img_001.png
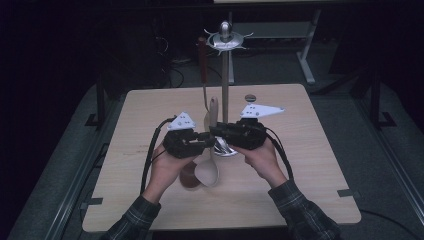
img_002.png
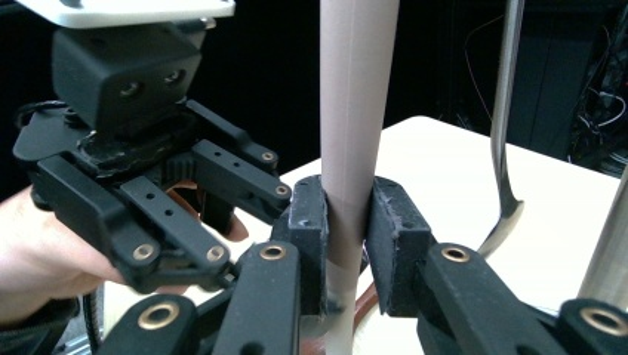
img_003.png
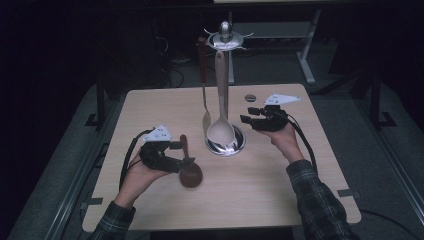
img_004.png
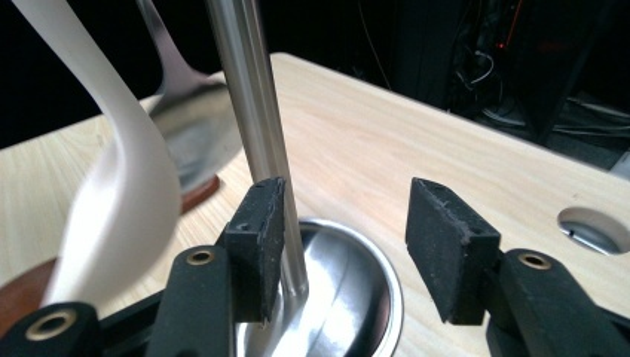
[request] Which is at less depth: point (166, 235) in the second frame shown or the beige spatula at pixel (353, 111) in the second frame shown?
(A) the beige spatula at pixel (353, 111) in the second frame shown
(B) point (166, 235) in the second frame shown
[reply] (A)
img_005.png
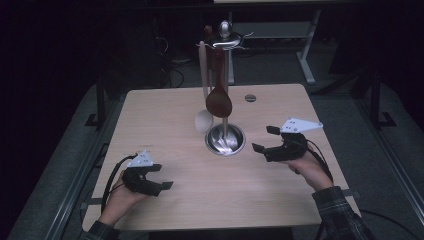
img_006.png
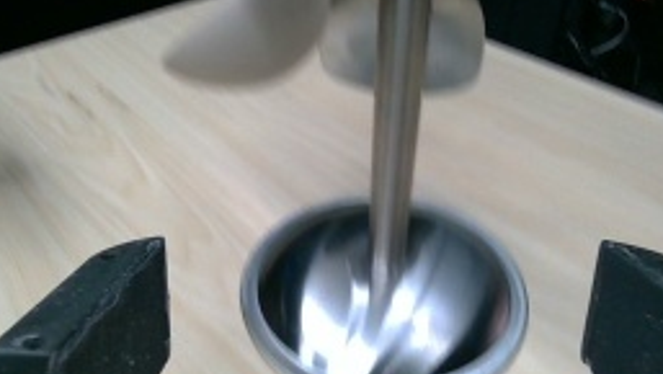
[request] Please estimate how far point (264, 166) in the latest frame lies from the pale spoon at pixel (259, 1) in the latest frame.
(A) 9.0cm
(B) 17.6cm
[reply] (B)
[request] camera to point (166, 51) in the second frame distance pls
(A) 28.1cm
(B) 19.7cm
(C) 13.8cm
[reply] (C)
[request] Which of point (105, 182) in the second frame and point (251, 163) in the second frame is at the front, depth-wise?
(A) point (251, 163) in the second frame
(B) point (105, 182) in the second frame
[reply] (B)
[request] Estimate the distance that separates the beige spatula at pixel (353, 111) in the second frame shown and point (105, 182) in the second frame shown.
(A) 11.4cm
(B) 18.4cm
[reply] (A)
